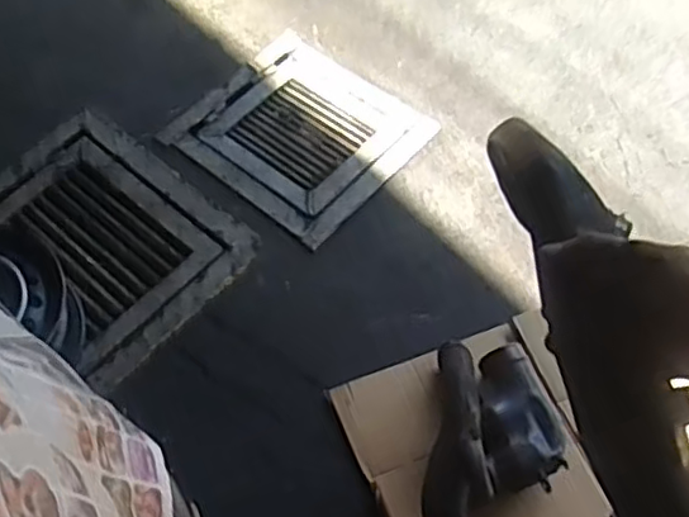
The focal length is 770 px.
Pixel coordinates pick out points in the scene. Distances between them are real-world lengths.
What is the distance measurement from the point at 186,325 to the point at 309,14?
985mm

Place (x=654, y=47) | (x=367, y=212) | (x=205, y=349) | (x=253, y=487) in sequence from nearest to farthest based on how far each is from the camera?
(x=253, y=487), (x=205, y=349), (x=367, y=212), (x=654, y=47)

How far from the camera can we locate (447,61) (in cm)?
204.5

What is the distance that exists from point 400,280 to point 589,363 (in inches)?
45.24

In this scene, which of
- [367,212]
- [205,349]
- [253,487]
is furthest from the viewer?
[367,212]

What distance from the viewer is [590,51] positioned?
2037mm

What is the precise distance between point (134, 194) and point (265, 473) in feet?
2.456

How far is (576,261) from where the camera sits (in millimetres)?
525

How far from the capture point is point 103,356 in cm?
158.9

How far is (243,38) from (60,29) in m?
0.562

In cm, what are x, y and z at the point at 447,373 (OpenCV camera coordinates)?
(19.2, 21.4, 144.5)

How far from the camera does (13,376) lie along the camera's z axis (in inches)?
27.49

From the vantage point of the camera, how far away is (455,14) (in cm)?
214.0

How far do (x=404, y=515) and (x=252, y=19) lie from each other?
1.386 m

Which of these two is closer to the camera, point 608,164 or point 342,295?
point 342,295

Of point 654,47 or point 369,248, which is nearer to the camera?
point 369,248

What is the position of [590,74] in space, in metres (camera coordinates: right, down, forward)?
(0.624, -0.467, 1.984)

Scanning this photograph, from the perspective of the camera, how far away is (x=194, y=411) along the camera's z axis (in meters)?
1.532

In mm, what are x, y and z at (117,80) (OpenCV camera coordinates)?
(-601, -470, 2016)

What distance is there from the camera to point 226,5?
2.159 m

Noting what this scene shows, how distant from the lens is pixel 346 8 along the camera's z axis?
2.145 m

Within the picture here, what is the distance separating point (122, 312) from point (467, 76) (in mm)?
1062
